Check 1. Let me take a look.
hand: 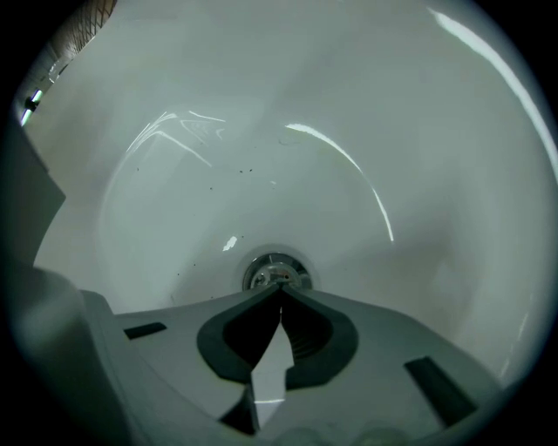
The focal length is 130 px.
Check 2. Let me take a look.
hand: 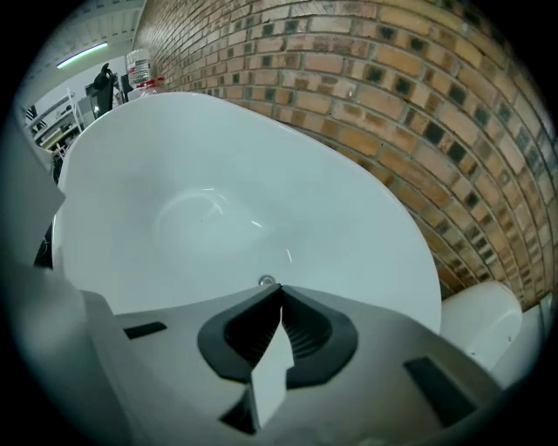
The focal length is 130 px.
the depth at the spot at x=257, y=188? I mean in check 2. About 534 millimetres.
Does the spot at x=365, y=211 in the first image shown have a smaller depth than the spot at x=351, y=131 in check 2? Yep.
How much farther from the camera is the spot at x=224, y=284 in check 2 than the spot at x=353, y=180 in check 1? 329 millimetres.
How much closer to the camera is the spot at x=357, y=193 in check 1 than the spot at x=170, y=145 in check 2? 364 millimetres.
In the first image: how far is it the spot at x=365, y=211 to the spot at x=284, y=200 About 92 millimetres.
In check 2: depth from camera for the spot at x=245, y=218 About 601 millimetres.
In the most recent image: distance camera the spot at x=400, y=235 About 219 millimetres.
